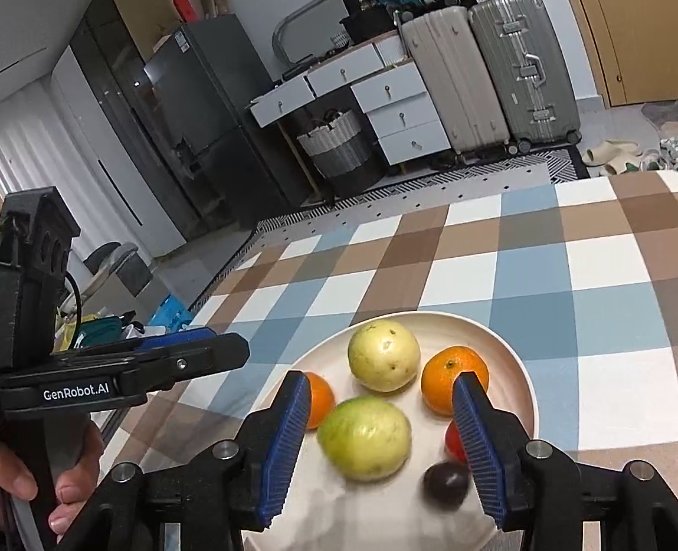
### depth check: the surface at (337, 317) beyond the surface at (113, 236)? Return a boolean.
False

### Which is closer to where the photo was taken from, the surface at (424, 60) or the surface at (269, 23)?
The surface at (424, 60).

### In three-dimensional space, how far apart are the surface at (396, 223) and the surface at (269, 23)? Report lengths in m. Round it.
2.4 m.

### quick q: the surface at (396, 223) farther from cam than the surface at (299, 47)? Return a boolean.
False

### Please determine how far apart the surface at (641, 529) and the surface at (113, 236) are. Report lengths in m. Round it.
3.8 m.

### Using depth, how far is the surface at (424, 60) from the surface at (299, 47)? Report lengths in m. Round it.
1.0 m.

